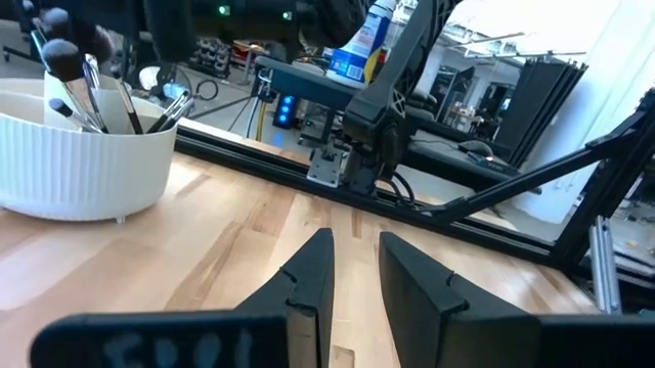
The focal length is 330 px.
pixel (106, 204) depth estimate:
28.0 centimetres.
viewer distance to pixel (574, 108):
340.1 centimetres.
pixel (438, 325) distance from viewpoint:
6.2 centimetres.
